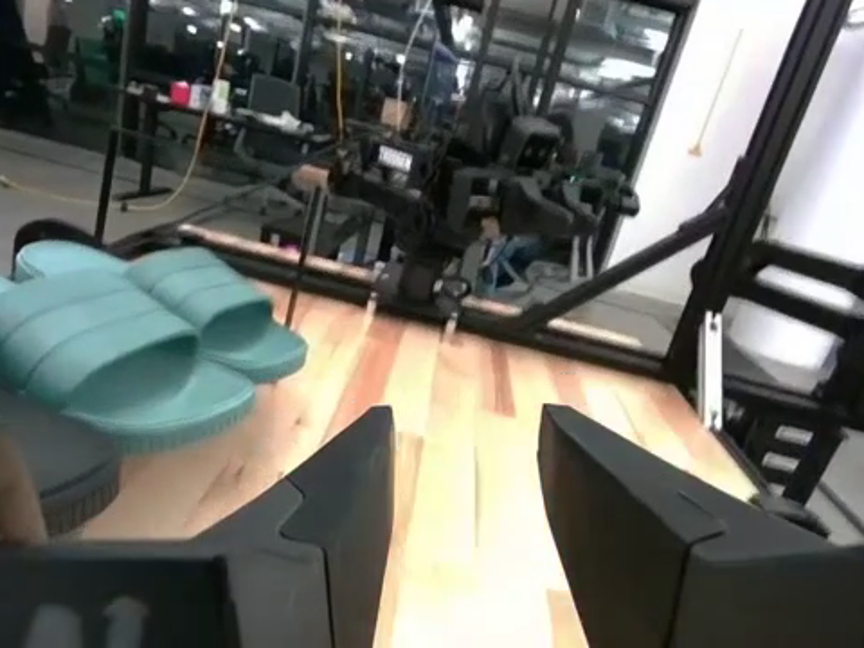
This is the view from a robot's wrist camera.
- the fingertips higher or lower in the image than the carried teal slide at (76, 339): lower
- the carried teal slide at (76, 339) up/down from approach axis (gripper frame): 5.3 centimetres down
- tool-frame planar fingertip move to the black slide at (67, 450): 16.8 centimetres to the left and 8.4 centimetres down
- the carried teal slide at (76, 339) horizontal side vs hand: left
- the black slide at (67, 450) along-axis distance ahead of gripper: 12.7 centimetres
